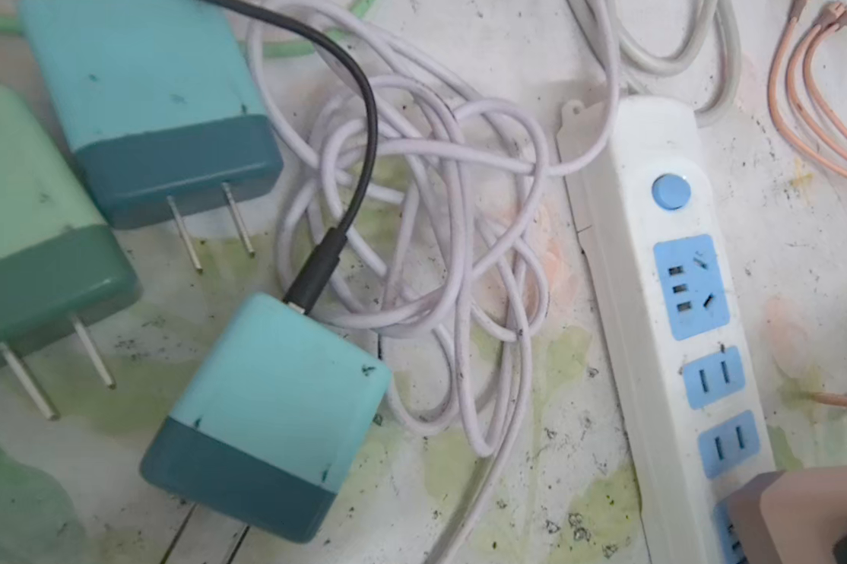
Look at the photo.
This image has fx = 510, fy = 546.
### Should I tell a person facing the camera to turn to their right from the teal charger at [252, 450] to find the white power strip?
No

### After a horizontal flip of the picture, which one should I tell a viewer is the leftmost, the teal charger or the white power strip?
The white power strip

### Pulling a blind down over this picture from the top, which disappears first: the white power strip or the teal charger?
The white power strip

